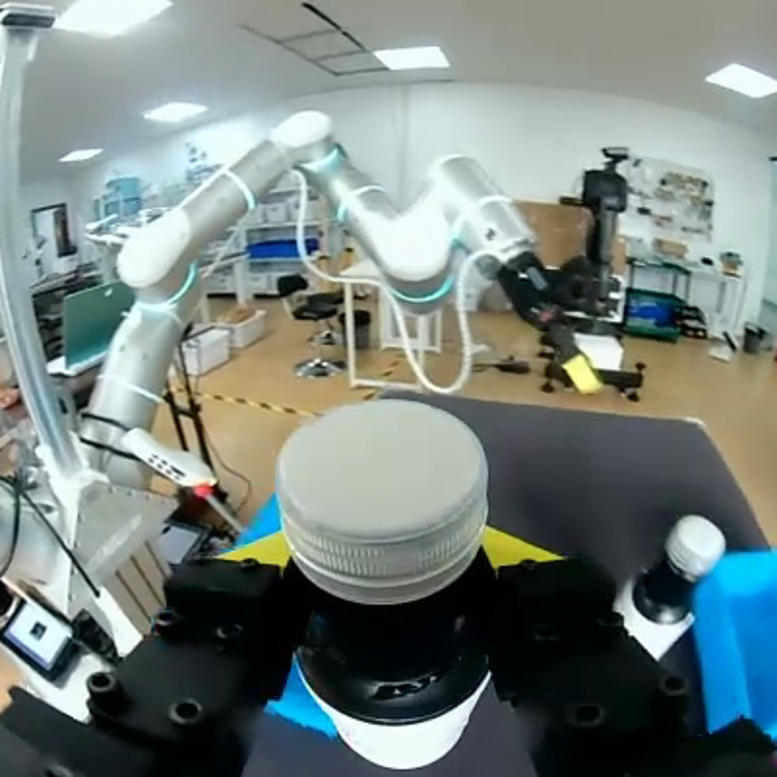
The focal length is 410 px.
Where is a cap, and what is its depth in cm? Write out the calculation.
Location: (380, 481)
Opposite edges: (283, 519), (484, 486)
Size in the image = √((484 - 283)² + (519 - 486)²) = 204 px
Real size ≈ 4.2 cm
Distance = focal length × real size / size in the image = 410 × 4.2 / 204 = 8.4 cm
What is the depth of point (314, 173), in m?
0.705
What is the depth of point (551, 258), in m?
3.772
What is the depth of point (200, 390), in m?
2.448
